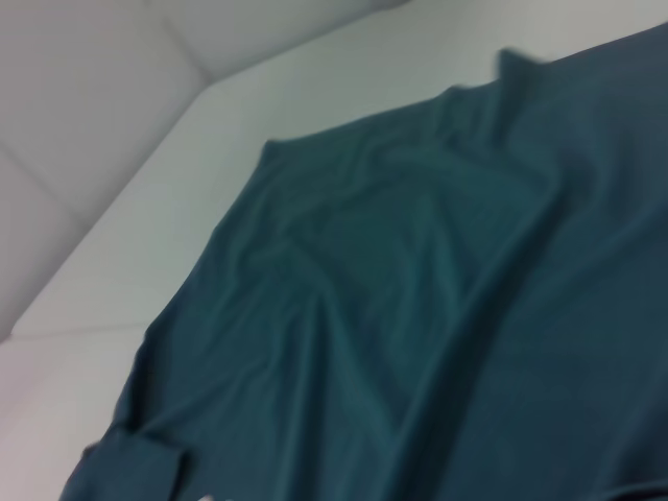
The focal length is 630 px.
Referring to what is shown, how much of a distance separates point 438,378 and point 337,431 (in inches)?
3.12

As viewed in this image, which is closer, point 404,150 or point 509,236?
point 509,236

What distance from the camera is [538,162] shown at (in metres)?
0.48

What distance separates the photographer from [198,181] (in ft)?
2.85

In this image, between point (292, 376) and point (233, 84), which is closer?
point (292, 376)

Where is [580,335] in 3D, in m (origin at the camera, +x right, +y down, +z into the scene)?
(0.132, 0.046, 0.350)

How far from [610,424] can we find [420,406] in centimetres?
9.6

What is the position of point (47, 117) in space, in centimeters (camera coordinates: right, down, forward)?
(-44.3, -20.5, 96.8)

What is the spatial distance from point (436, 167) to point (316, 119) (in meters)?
0.28

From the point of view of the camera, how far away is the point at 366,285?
1.601ft

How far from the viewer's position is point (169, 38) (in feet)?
3.77

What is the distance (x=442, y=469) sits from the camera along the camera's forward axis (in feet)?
1.08

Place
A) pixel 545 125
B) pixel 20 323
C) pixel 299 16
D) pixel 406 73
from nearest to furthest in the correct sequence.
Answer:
pixel 545 125 → pixel 406 73 → pixel 20 323 → pixel 299 16

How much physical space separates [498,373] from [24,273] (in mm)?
783

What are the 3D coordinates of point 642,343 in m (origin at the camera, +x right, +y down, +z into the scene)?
(0.154, 0.047, 0.326)

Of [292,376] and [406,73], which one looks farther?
[406,73]

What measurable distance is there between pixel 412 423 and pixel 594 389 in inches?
3.72

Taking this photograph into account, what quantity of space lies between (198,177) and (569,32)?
50.4cm

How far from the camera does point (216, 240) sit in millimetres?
679

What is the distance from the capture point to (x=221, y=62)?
3.786 feet

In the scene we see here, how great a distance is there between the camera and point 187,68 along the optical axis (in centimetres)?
117.7

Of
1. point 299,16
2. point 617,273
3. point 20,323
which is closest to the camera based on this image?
point 617,273

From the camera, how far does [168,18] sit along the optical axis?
44.34 inches
